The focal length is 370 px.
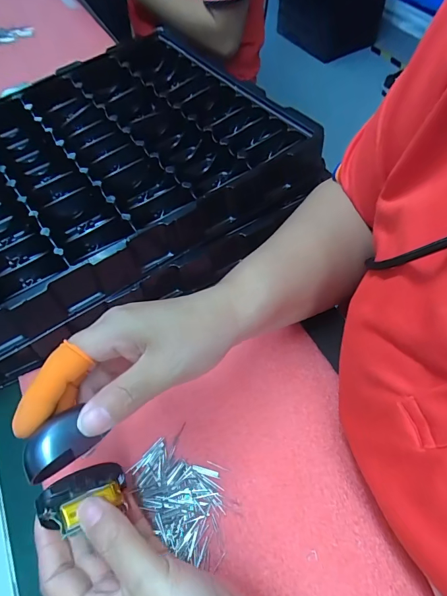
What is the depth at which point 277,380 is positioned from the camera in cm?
33.2

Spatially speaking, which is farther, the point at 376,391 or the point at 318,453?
the point at 318,453

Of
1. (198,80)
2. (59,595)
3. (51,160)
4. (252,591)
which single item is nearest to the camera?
(59,595)

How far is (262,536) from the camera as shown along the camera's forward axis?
256 mm

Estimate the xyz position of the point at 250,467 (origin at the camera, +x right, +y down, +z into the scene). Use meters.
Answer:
(0.021, 0.137, 0.286)

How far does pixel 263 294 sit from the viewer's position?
0.256m

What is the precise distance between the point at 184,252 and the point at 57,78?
325 millimetres

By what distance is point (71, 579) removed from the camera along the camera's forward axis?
0.617 ft

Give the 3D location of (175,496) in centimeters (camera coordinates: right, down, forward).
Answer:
(-3.8, 15.5, 27.1)

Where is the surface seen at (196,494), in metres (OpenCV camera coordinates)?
(-0.021, 0.153, 0.273)

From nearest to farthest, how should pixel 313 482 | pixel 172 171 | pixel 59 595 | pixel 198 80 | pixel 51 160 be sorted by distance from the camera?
pixel 59 595, pixel 313 482, pixel 172 171, pixel 51 160, pixel 198 80

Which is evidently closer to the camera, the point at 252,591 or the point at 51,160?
the point at 252,591

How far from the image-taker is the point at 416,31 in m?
2.360

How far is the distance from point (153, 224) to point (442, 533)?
1.023 feet

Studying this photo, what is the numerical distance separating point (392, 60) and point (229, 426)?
253.0 centimetres

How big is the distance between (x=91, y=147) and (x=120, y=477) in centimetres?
36.7

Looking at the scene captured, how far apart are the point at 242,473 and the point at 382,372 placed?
0.136m

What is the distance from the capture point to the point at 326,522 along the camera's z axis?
0.261 metres

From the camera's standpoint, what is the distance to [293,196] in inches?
17.49

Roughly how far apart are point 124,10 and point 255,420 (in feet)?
3.206

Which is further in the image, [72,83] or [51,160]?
[72,83]

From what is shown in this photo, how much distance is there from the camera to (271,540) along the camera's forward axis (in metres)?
0.254

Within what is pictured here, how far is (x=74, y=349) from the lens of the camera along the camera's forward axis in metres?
0.207
